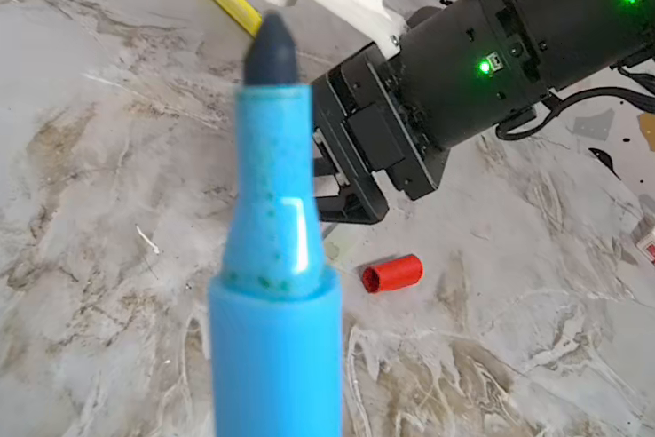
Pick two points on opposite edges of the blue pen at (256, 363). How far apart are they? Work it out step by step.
True size ≈ 1.3 cm
Edges: (211, 364), (340, 362)
Size in pixels = √((340 - 211)² + (364 - 362)²) = 129 px
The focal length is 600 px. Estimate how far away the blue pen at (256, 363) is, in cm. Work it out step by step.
Depth = focal length × true size / size in pixels = 600 × 1.3 / 129 = 6.0 cm
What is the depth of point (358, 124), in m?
0.262
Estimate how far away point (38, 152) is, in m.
0.317
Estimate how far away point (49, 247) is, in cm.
28.6
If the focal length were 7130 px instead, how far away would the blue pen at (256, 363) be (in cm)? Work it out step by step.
Depth = focal length × true size / size in pixels = 7130 × 1.3 / 129 = 71.9 cm
